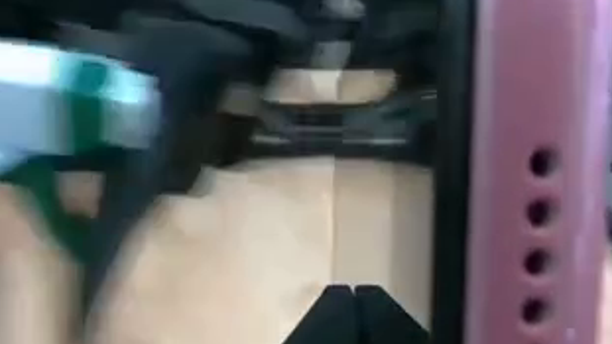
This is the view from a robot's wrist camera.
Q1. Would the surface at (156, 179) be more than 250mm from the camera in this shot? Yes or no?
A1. No

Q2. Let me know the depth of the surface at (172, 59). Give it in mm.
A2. 160mm

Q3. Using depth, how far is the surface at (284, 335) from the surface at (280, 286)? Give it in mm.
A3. 49mm

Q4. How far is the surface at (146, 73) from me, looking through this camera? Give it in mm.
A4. 156mm

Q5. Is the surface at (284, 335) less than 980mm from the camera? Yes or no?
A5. Yes

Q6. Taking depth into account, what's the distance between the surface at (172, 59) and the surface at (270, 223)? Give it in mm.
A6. 400mm

